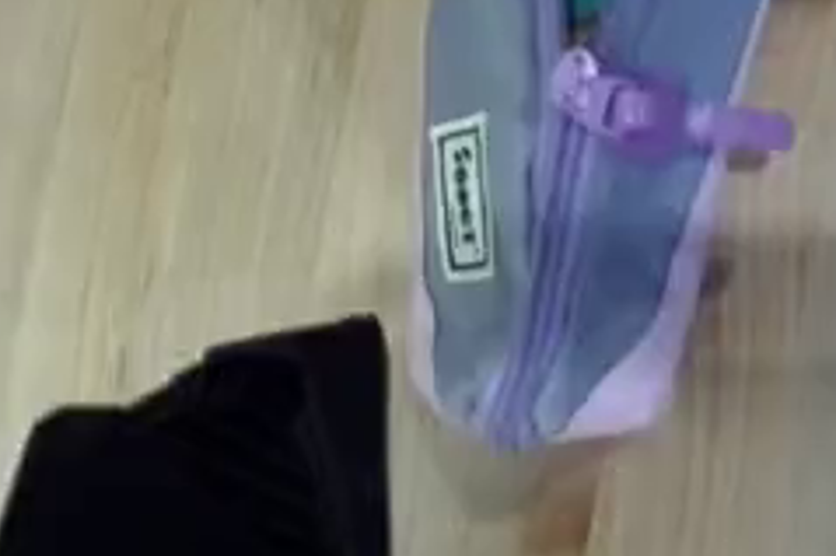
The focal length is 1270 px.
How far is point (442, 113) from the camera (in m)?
0.306
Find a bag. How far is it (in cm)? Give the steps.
Position in the image: (596, 5)
Endpoints: (432, 23), (754, 41)
Size in the image = √((754 - 432)² + (41 - 23)²) = 323 px
Real size ≈ 7.5 cm
Distance = focal length · real size / size in the image = 1270 · 7.5 / 323 = 29.5 cm
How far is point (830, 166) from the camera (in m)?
0.346
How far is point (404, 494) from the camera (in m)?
0.363
